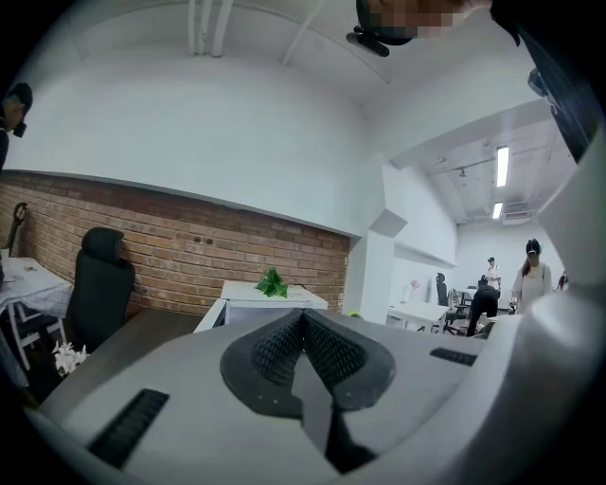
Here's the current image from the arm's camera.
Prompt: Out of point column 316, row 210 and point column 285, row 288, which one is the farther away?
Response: point column 316, row 210

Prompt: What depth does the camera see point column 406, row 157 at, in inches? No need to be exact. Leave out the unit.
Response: 41

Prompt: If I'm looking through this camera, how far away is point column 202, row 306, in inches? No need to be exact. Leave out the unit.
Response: 27

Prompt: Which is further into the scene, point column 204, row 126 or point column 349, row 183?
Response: point column 349, row 183

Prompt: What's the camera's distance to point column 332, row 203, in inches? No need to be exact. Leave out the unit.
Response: 40

